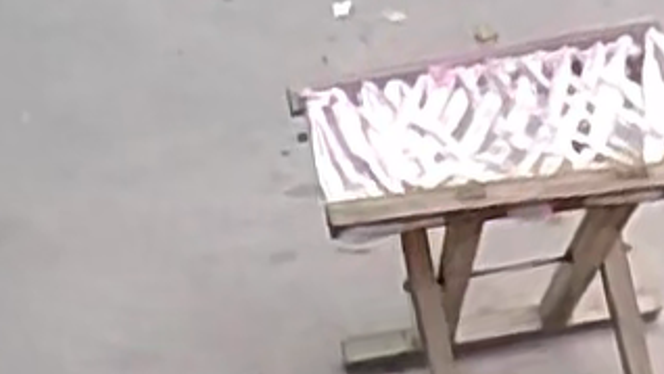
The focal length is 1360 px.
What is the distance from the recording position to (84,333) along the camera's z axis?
1345 millimetres

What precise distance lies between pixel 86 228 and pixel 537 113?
0.675m

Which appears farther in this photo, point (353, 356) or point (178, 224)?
point (178, 224)

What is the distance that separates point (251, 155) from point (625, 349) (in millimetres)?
652

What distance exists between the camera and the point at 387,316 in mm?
1339

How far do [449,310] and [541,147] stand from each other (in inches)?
8.05

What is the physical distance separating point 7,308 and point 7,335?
0.091 m

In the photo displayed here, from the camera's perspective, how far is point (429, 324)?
119.8 cm

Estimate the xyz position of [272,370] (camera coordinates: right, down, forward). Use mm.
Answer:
(-56, 174, 1291)

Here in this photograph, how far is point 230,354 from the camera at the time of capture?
1.297m

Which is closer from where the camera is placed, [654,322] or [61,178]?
[654,322]

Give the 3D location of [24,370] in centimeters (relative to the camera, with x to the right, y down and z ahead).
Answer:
(-29.8, 17.8, 130.2)

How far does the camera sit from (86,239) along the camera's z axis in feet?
5.288

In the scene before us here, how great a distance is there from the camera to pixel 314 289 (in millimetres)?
1412

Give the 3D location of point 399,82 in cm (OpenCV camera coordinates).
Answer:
(5.6, -8.6, 113.1)

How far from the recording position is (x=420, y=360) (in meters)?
1.296

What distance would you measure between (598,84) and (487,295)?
0.737 feet

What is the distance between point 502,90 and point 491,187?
18.5cm

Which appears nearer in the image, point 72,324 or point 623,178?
point 623,178

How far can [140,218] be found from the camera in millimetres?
1630

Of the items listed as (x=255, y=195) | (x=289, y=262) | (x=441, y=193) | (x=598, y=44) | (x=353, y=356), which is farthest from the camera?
(x=255, y=195)

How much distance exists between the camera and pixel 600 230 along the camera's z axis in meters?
1.115

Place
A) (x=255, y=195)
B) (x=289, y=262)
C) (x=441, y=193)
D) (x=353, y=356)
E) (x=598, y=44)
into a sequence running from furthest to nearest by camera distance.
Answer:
(x=255, y=195) > (x=289, y=262) > (x=353, y=356) > (x=598, y=44) > (x=441, y=193)
